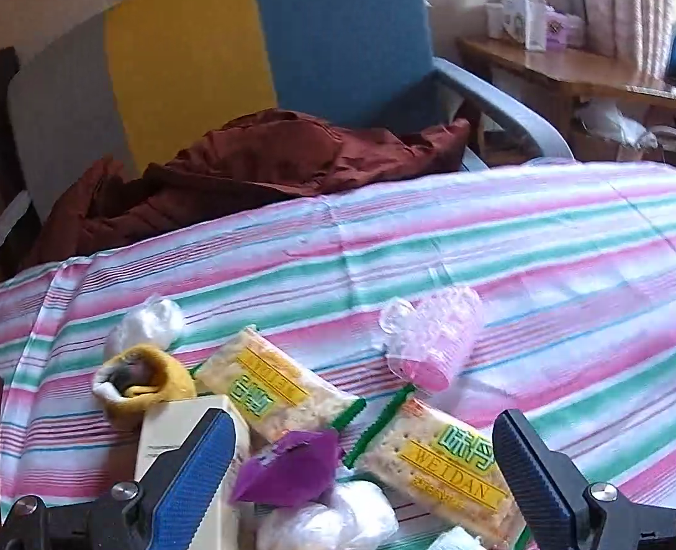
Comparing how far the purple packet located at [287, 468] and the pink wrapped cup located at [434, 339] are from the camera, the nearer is the purple packet.
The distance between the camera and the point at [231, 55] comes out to 74cm.
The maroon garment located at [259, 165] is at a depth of 48cm.
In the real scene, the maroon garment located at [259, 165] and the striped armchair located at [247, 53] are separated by 45cm, point to point.
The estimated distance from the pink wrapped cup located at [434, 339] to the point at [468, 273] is 10cm.
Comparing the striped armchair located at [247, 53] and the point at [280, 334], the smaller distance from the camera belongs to the point at [280, 334].
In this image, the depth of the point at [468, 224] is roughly 34cm.
